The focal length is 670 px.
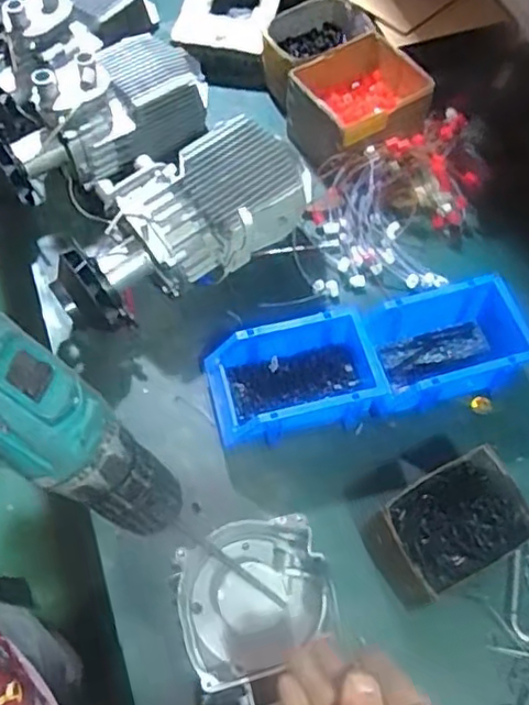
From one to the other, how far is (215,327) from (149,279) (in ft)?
0.350

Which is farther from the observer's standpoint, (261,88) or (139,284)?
(261,88)

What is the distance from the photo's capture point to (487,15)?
3.250 feet

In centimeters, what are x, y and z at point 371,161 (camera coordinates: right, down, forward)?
(13.7, -24.5, 87.7)

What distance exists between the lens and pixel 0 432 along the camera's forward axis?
0.290 metres

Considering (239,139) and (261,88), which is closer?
(239,139)

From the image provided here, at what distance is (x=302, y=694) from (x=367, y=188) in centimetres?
66.0

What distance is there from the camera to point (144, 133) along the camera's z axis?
90.4 centimetres

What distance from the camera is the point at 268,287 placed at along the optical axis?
888mm

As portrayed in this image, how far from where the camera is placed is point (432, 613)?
2.276ft

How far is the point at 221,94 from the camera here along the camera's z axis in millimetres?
1070

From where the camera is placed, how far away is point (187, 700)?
0.649 metres

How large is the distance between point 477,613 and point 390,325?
0.328 m

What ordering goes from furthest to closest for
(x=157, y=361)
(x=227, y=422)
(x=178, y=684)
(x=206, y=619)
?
(x=157, y=361)
(x=227, y=422)
(x=178, y=684)
(x=206, y=619)

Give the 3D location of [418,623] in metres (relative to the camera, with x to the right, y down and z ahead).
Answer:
(0.161, 0.283, 0.694)

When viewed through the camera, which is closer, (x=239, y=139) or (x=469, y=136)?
(x=239, y=139)

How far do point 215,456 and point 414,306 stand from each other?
0.289 meters

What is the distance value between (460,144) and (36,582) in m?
1.173

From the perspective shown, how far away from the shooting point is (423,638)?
0.687 m

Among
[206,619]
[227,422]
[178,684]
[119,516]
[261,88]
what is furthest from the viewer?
[261,88]

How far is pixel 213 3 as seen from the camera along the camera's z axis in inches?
43.43

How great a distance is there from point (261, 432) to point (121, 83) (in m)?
0.491

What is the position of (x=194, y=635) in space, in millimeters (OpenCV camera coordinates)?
(-54, 217, 505)
